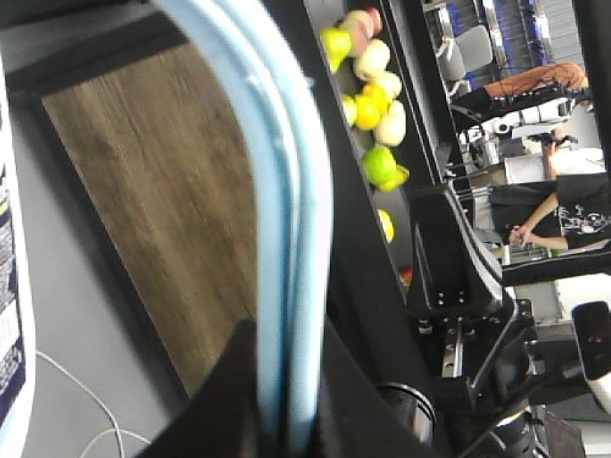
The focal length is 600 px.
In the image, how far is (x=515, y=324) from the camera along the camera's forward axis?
0.368 meters

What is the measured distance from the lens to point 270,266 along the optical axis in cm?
11.0

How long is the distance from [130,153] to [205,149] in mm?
174

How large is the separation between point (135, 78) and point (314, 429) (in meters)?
1.137

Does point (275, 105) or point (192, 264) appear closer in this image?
point (275, 105)

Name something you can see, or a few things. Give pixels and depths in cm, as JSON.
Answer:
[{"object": "handle", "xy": [295, 222], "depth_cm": 10.0}]

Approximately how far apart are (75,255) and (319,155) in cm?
129.3

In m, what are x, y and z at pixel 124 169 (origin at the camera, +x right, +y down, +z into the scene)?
(-0.373, -0.123, 1.224)

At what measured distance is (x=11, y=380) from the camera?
20.5 cm

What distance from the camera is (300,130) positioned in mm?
90

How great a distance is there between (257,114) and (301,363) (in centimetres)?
3.8

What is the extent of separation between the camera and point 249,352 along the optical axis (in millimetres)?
98

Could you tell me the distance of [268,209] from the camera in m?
0.098

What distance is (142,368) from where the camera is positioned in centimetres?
141.5

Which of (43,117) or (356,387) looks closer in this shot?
(356,387)

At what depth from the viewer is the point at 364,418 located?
0.276 ft

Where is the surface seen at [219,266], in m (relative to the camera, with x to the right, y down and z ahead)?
(-0.181, 0.080, 1.262)
